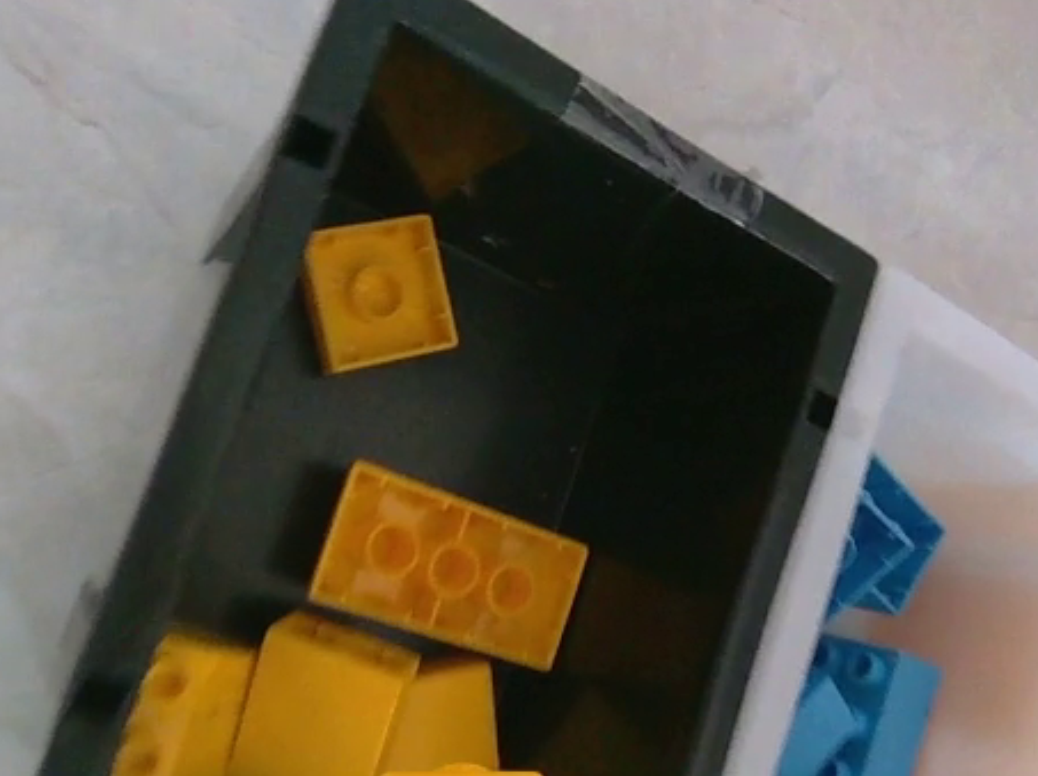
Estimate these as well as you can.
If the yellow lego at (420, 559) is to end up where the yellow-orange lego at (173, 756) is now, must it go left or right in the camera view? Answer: left
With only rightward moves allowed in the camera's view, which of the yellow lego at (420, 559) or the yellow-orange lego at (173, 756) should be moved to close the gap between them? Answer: the yellow-orange lego
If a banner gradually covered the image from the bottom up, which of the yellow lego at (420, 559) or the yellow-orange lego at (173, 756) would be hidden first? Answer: the yellow-orange lego
